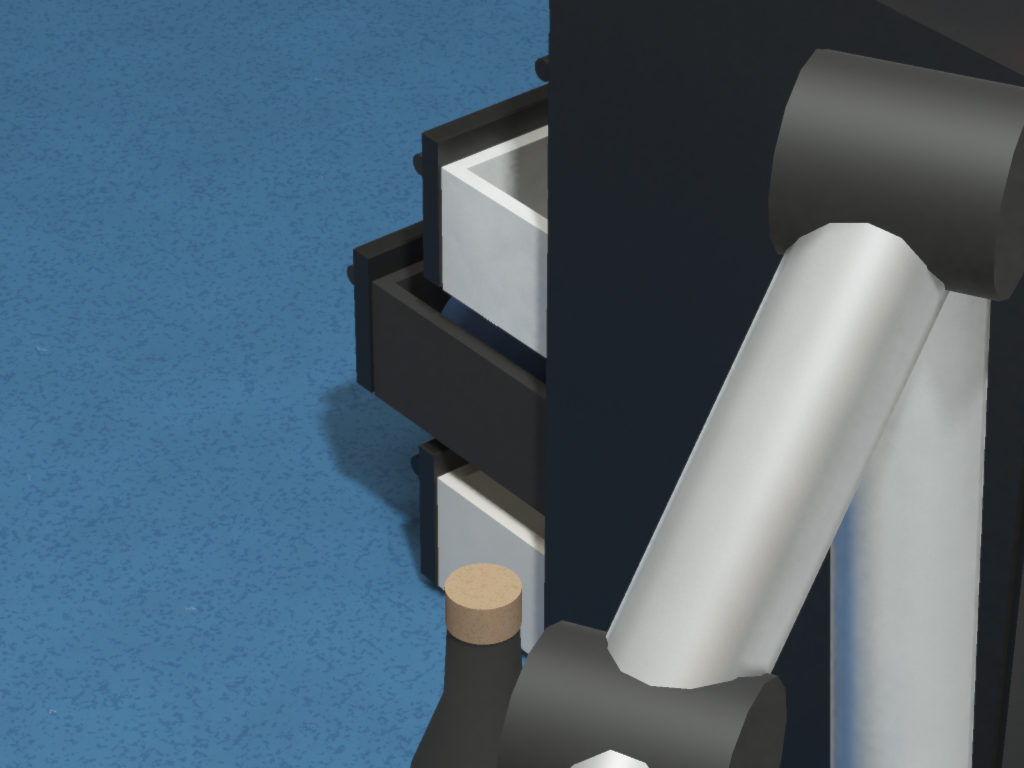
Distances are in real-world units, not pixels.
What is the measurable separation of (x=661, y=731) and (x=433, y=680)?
2.463 feet

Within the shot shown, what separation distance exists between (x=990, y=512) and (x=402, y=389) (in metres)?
0.419

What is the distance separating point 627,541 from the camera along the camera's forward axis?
60.23 inches

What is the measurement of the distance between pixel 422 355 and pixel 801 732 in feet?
0.933

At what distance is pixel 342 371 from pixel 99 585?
0.742ft

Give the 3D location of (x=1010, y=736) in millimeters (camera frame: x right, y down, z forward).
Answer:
(200, 141, 1370)

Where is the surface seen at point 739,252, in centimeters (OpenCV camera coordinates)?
(9.2, -5.3, 138.8)

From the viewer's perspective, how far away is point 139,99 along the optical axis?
2132 millimetres

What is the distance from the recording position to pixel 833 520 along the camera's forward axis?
3.018 feet

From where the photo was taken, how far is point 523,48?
218.9 cm

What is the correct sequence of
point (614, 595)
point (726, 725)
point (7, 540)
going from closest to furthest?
point (726, 725) → point (614, 595) → point (7, 540)

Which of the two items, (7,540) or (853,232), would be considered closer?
(853,232)

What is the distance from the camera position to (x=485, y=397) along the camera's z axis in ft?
5.261

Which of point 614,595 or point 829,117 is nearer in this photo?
point 829,117

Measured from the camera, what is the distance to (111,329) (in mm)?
1909

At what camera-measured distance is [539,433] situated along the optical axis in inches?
62.11

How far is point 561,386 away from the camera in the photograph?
1.528 metres

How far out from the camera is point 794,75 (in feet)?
4.332

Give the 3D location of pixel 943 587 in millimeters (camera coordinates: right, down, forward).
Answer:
(128, 60, 1010)

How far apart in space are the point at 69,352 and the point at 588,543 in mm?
444

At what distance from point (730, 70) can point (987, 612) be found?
236 mm

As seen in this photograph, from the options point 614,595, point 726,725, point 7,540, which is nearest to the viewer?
point 726,725
